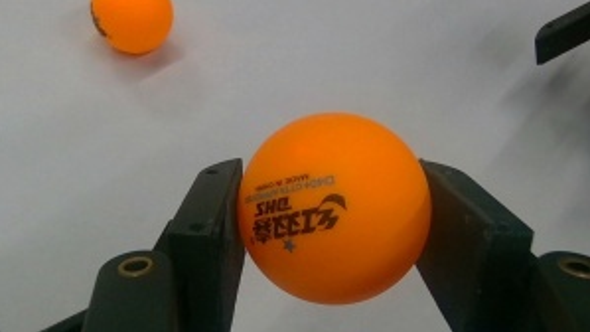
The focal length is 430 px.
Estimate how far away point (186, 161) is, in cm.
20.7
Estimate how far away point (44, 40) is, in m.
0.223
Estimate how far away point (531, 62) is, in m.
0.301
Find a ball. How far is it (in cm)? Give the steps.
Position in the image: (334, 204)
Opposite edges: (266, 140), (401, 275)
Size in the image = sqrt((401 - 266)**2 + (275 - 140)**2) = 191 px
True size ~ 4.0 cm
Distance = focal length * true size / size in the image = 430 * 4.0 / 191 = 9.0 cm
